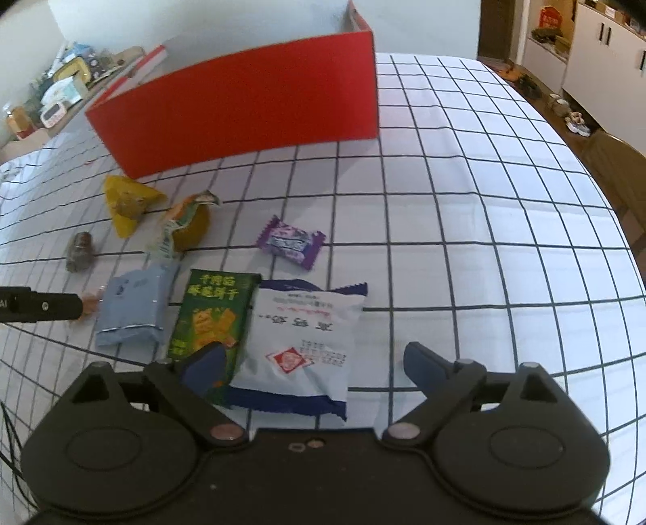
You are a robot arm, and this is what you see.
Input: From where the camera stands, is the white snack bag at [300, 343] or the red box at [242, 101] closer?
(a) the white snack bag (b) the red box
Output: (a)
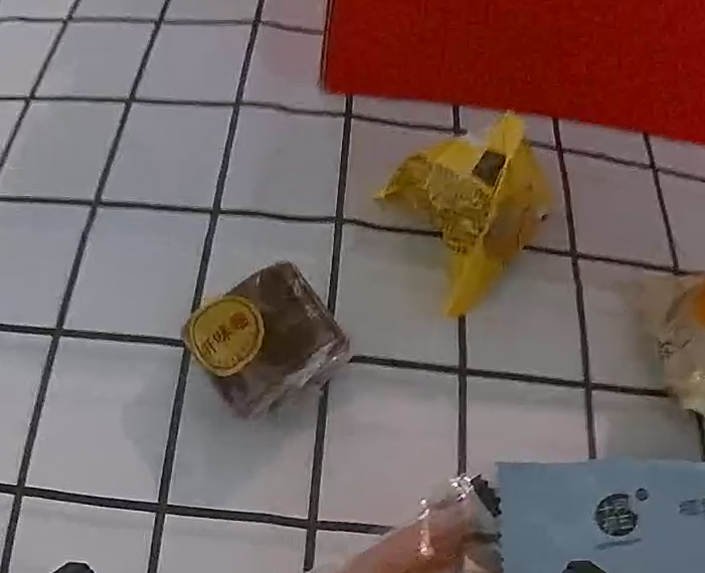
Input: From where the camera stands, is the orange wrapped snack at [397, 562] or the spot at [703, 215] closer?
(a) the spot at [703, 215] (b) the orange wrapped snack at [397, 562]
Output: (b)
